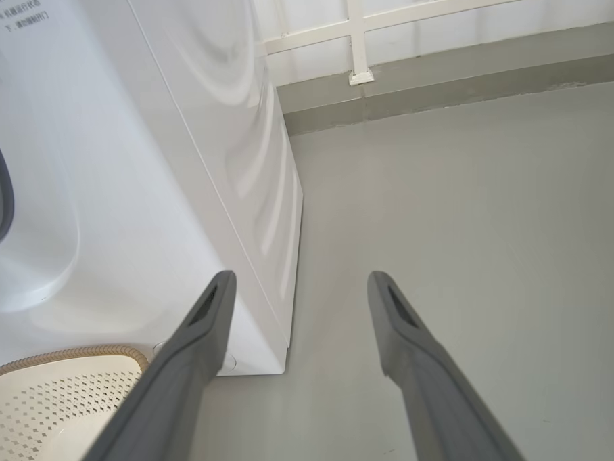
The spot at <399, 271> is at a depth of 59.2 centimetres.
The spot at <157, 91> is at a depth of 24.6 centimetres.
The spot at <333, 270> is at a depth of 61.9 centimetres.
The spot at <552, 450> is at a depth of 36.4 centimetres.
The spot at <486, 273> is at a depth of 55.5 centimetres.
